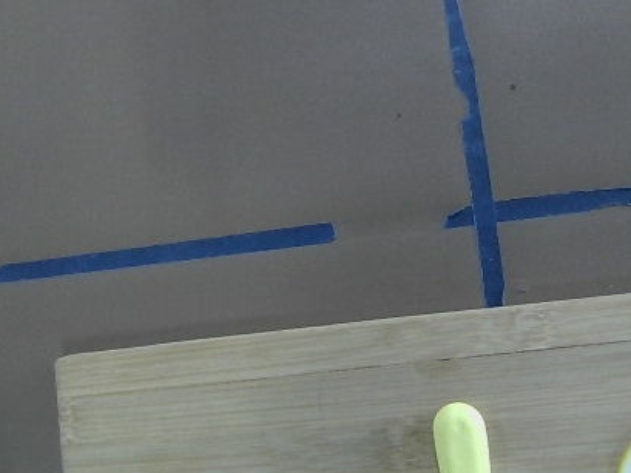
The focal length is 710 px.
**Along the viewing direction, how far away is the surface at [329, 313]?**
350 millimeters.

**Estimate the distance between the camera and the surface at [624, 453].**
302 millimeters.

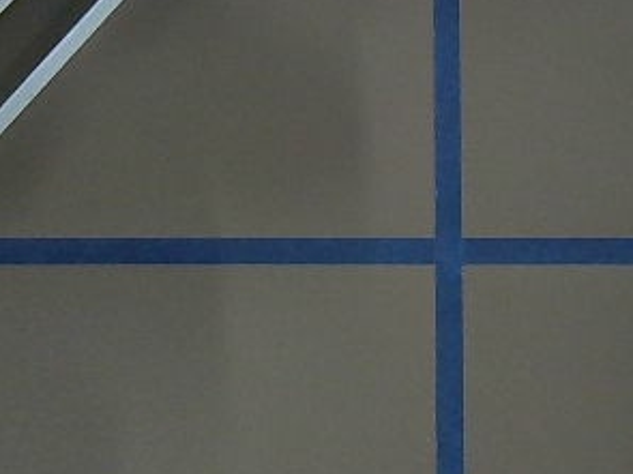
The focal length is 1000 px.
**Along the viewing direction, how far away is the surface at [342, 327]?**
363 millimeters.

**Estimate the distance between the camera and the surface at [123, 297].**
371 millimeters.

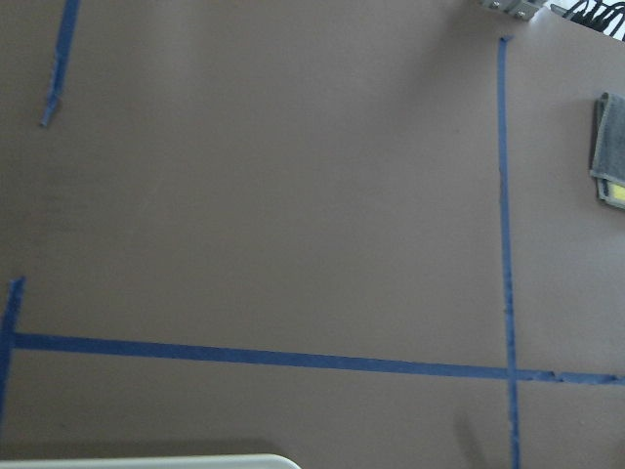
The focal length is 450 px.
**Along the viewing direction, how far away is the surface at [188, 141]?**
352 millimeters.

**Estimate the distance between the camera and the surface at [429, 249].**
406 millimeters.

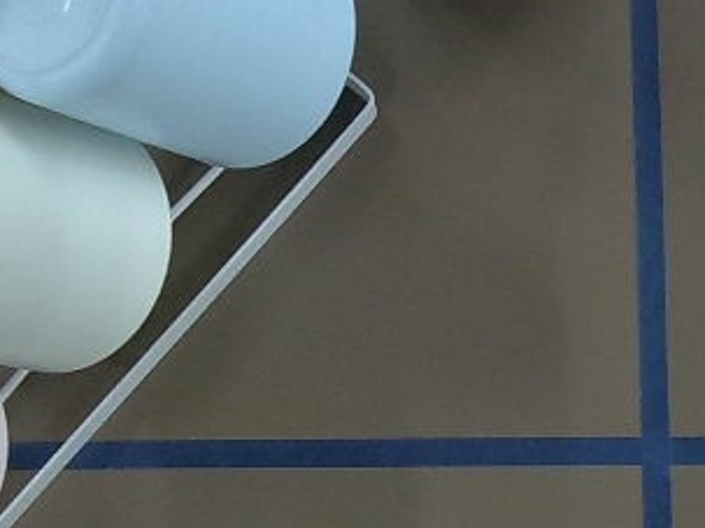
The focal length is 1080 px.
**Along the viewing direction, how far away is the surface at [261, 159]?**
312 millimeters.

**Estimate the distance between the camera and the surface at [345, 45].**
302 millimeters.

